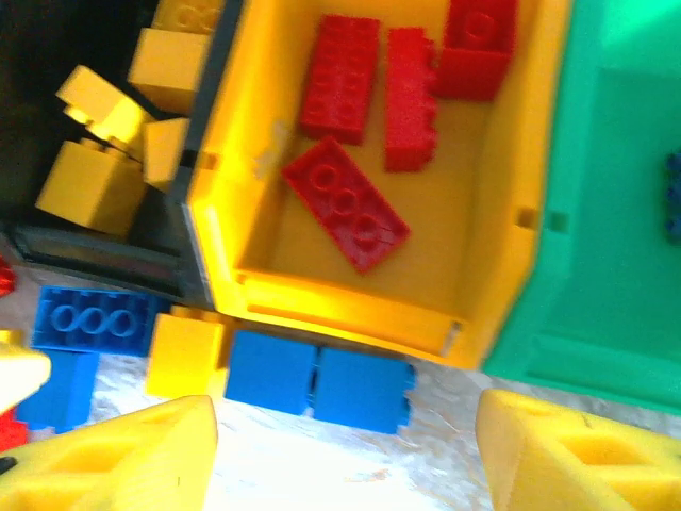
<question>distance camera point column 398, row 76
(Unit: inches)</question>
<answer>7.8 inches</answer>
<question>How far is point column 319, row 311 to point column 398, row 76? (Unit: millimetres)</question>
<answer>118 millimetres</answer>
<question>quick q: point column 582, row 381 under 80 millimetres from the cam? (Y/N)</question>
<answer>N</answer>
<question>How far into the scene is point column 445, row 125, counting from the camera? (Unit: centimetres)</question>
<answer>22.2 centimetres</answer>
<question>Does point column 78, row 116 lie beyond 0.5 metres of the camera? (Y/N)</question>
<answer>N</answer>
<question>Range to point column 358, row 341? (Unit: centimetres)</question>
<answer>19.6 centimetres</answer>
